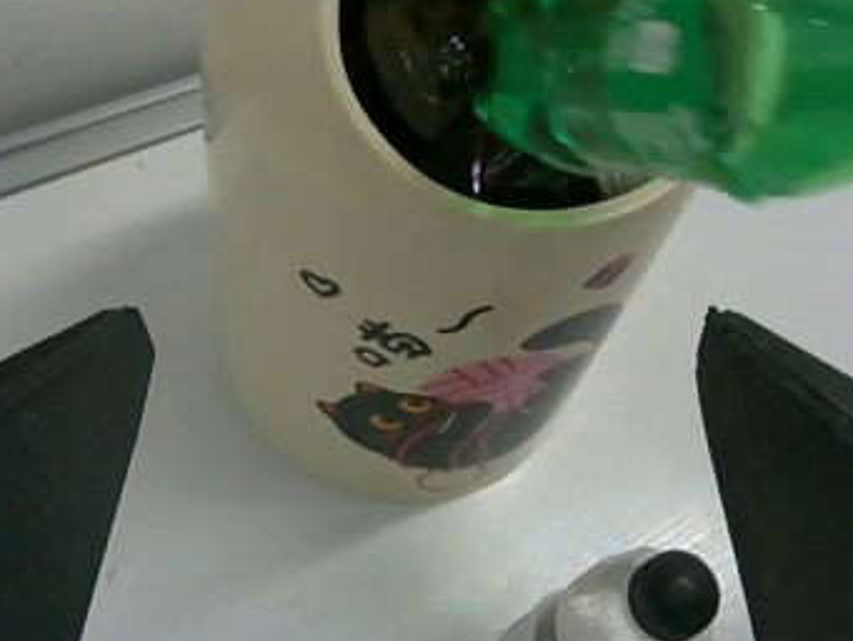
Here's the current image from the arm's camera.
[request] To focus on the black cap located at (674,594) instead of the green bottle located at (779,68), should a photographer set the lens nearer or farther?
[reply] farther
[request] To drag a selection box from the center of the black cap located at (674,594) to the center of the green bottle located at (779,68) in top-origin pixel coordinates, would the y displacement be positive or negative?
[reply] negative
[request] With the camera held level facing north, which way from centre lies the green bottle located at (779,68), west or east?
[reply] east
